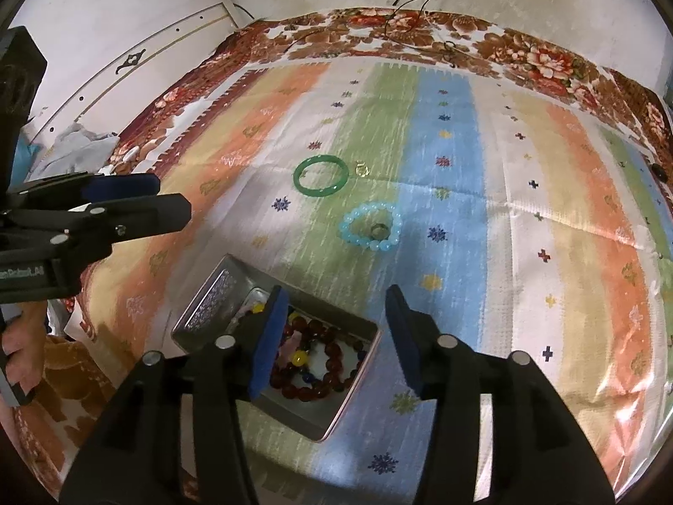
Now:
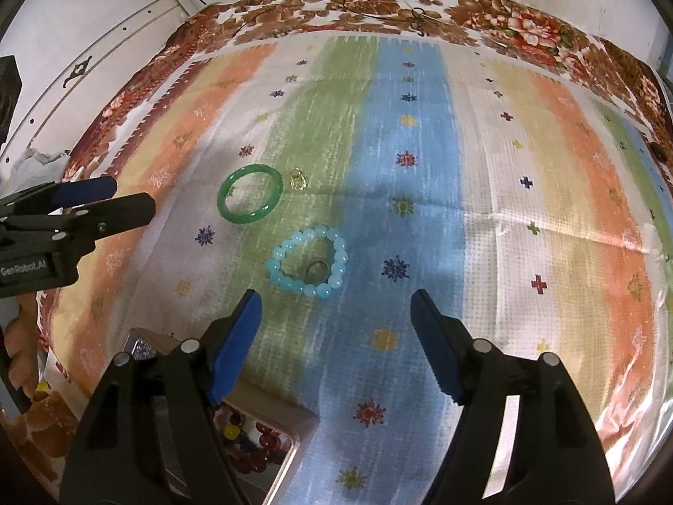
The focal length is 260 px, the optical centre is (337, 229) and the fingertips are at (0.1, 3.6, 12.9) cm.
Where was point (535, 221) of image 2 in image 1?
[540, 211]
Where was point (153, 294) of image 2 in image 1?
[228, 246]
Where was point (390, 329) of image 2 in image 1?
[435, 275]
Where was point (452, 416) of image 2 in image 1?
[485, 344]
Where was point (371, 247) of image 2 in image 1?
[419, 218]
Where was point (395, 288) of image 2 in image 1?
[438, 247]
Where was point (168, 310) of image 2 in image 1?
[244, 259]
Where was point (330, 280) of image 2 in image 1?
[390, 238]
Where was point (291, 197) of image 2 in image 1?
[356, 180]
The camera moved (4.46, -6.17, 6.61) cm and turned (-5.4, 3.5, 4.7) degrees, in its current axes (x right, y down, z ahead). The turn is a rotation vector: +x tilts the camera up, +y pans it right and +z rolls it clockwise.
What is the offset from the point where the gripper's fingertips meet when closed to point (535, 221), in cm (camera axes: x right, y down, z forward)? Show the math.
In image 1: (540, 211)
Lens distortion: too large to triangulate
Depth by eye ≈ 20.8 cm
Right of the camera ≈ 20.2 cm
Down from the camera ≈ -0.9 cm
Offset = (right, down, depth) - fingertips = (20.2, -0.9, 20.8) - (0.1, 3.6, 12.9) = (20.1, -4.5, 7.9) cm
Between the fingers? no
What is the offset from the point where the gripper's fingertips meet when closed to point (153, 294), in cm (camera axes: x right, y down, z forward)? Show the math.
In image 1: (228, 246)
Lens distortion: too large to triangulate
Depth by eye ≈ 21.4 cm
Right of the camera ≈ -19.1 cm
Down from the camera ≈ 6.7 cm
Offset = (right, down, depth) - fingertips = (-19.1, 6.7, 21.4) - (0.1, 3.6, 12.9) = (-19.2, 3.1, 8.5) cm
Between the fingers? no
